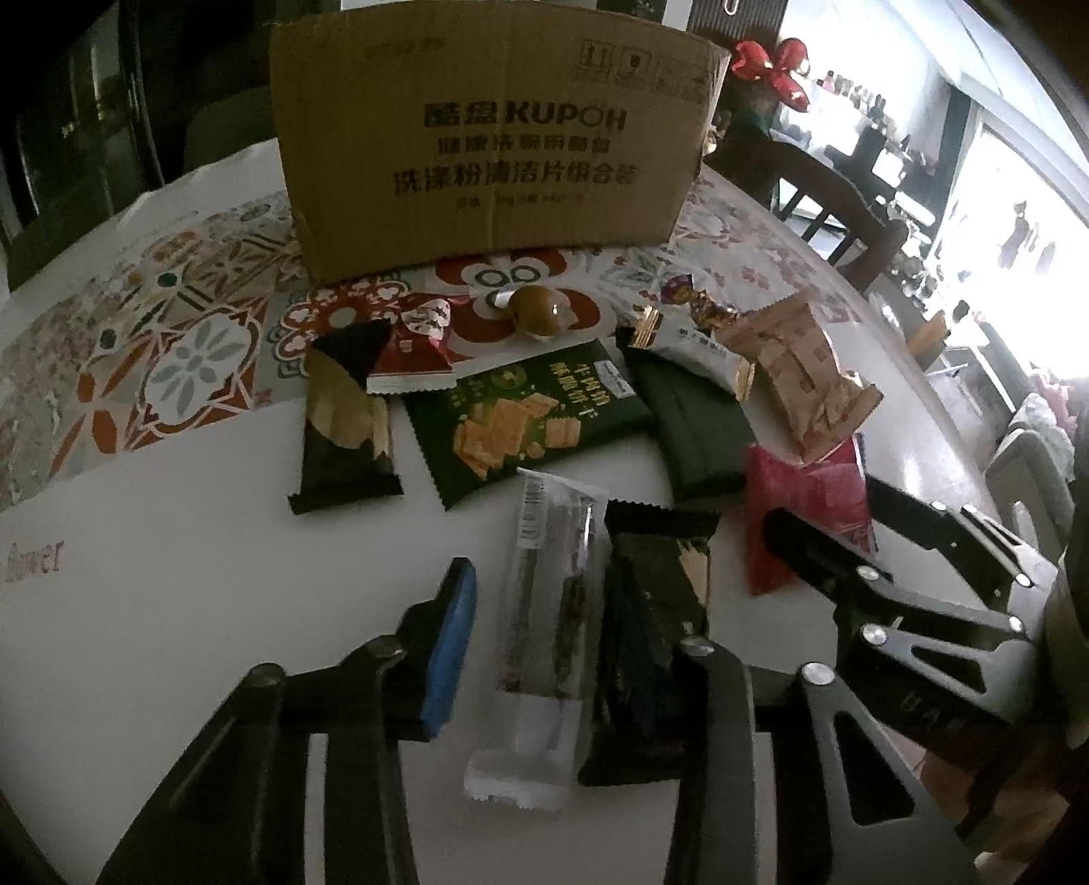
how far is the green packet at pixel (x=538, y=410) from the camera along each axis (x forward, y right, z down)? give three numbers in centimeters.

(15.3, 0.0, -1.9)

